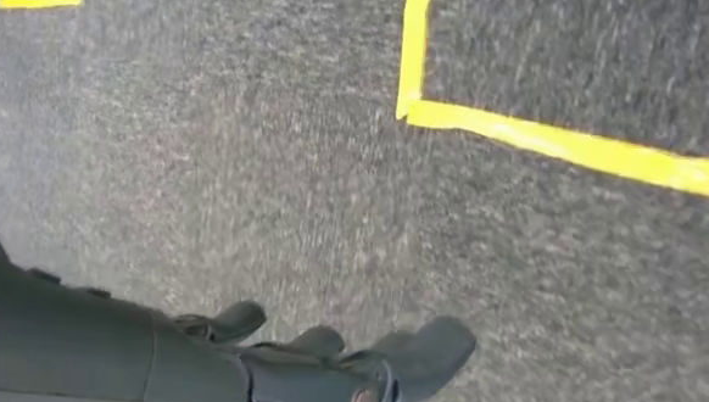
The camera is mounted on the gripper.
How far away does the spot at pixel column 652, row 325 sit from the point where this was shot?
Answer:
43.7 centimetres
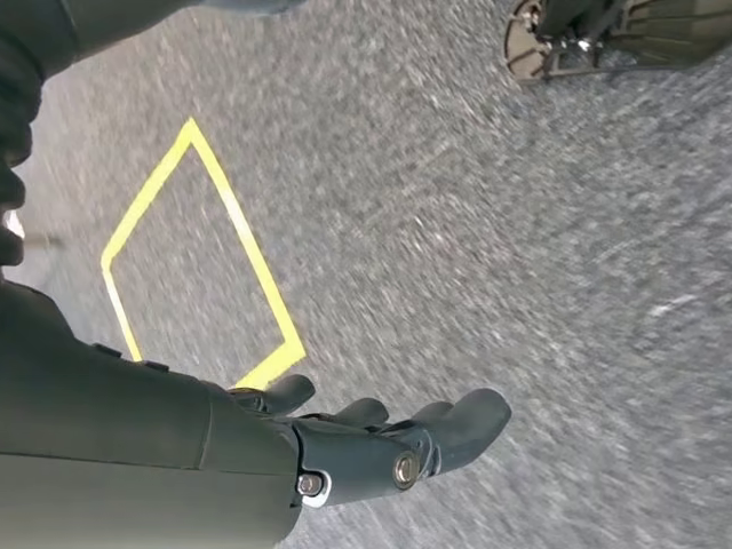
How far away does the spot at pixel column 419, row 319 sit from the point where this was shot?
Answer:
56.1 centimetres
